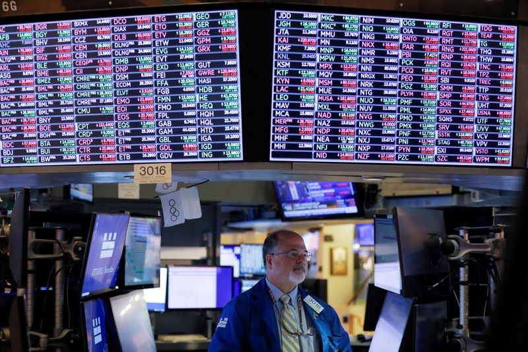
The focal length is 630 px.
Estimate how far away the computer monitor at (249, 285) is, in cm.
795.3
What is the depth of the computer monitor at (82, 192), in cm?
588.3
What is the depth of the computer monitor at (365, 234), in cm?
1022.7
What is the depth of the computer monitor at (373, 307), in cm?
372.7
